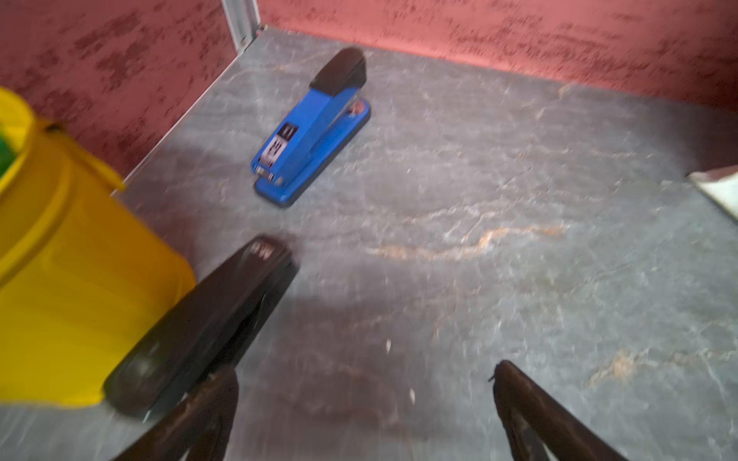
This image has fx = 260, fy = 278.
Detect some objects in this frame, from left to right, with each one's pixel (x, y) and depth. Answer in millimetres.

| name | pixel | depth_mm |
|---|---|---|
| black stapler | [213, 326] | 128 |
| blue stapler | [332, 111] | 226 |

